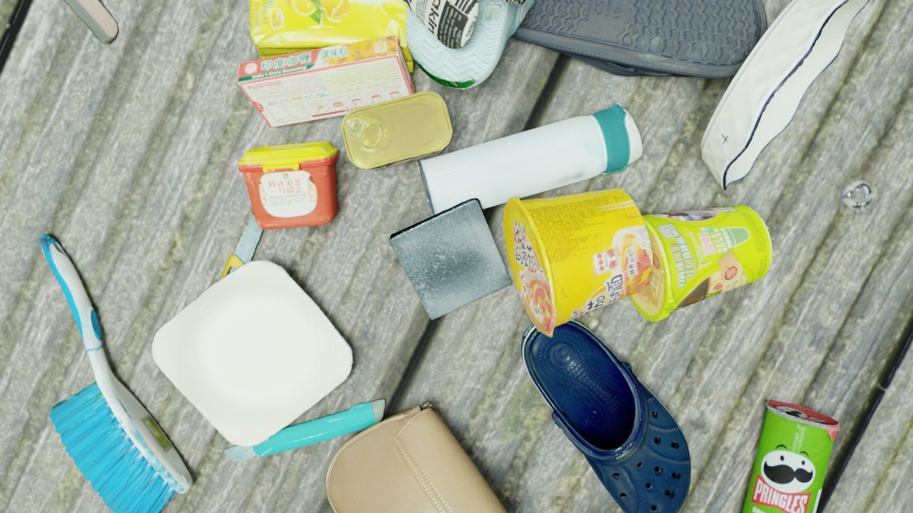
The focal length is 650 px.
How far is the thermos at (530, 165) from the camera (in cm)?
66.8
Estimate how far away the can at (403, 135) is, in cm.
65.3
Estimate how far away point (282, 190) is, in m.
0.62
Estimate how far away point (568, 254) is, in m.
0.59
